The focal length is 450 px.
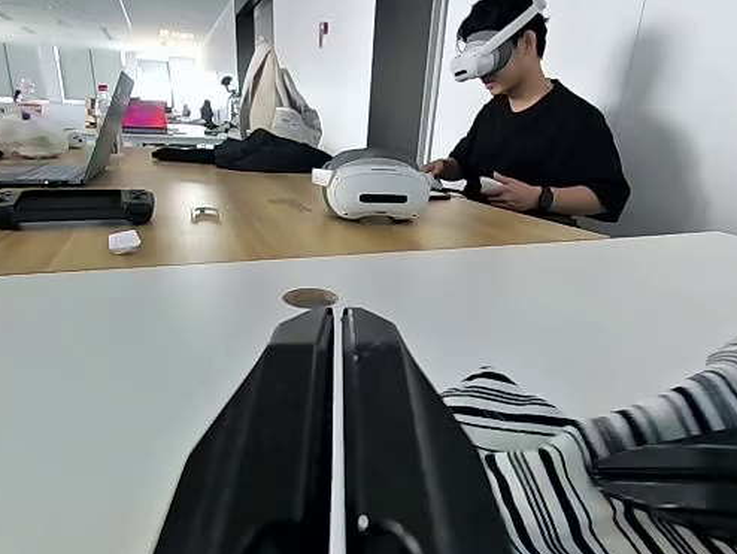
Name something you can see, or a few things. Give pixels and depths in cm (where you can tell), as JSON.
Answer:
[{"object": "laptop", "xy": [109, 133]}, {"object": "wooden desk", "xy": [243, 221], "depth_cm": 68.3}]

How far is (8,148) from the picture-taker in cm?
121.1

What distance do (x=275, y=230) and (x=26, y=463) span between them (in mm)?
478

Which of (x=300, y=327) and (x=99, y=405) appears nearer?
(x=300, y=327)

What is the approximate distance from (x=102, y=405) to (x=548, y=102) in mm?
1259

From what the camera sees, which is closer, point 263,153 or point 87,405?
point 87,405

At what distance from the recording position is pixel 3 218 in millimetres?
540

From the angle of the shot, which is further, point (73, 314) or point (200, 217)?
point (200, 217)

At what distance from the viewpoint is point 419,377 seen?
7.1cm

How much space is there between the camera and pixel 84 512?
0.566 feet

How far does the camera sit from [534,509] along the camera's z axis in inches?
6.73

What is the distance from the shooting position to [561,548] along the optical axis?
0.160 meters

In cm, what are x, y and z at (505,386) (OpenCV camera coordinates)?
(8.5, 6.8, 28.2)

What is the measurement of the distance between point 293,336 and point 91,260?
1.565 feet

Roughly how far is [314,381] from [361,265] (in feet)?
1.458

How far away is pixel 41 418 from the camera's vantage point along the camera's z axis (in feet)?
0.735

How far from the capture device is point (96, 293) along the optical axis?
1.250ft

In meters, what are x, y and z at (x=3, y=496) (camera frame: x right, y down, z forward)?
(-0.151, 0.091, 0.176)
